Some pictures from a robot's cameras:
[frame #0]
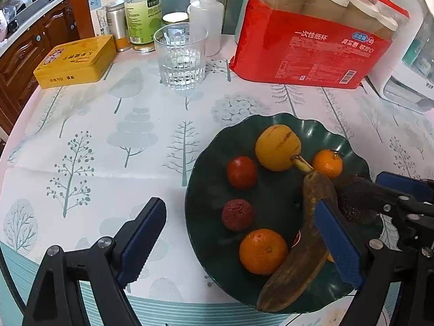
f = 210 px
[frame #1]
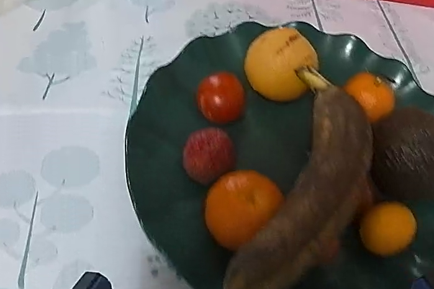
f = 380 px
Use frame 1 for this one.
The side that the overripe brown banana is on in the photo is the right.
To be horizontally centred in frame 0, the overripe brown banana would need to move left.
